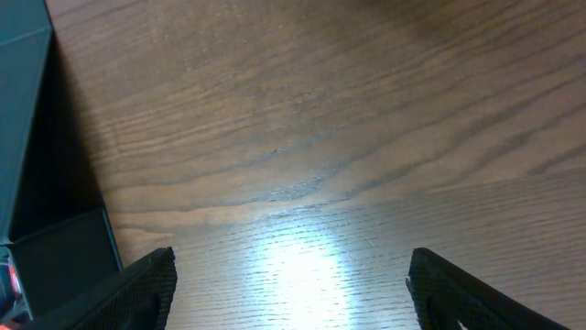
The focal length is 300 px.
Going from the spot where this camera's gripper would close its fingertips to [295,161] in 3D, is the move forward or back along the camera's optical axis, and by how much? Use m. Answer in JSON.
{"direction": "forward", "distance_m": 0.138}

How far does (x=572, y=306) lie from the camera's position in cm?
20.8

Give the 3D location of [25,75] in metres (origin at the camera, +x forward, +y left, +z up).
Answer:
(0.250, 0.225, 0.075)

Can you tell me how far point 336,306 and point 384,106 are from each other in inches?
6.56

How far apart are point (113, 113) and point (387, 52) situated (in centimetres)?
23.3

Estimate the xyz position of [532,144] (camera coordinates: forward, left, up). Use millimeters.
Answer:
(195, -161, 13)

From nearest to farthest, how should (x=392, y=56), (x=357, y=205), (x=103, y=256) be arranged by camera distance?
(x=392, y=56)
(x=357, y=205)
(x=103, y=256)

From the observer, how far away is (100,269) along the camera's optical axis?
0.267m

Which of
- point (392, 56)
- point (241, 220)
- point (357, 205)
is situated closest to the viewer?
point (392, 56)

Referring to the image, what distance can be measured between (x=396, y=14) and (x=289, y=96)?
91 millimetres

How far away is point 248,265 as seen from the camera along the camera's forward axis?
259 millimetres

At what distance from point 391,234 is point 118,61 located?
26.5 cm

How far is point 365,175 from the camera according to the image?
0.223 meters

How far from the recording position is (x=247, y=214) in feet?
0.822

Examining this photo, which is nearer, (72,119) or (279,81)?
(279,81)

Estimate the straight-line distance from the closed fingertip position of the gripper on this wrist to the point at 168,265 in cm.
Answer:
4.1

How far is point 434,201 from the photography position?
0.216 meters

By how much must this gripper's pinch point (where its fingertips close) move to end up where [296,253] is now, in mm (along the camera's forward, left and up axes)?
(152, -5, -40)

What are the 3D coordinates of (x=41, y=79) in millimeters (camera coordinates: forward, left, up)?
(242, 205, 70)

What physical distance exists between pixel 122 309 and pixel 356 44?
201 millimetres

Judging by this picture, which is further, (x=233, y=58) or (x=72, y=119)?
(x=72, y=119)

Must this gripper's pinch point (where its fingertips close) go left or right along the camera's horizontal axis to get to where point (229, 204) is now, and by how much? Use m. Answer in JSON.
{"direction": "left", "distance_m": 0.052}

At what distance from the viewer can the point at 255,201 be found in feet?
0.809

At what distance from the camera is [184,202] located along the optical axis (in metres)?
0.262

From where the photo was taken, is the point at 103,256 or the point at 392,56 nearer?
the point at 392,56

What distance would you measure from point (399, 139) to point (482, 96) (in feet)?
0.195

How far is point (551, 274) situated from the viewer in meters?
0.207
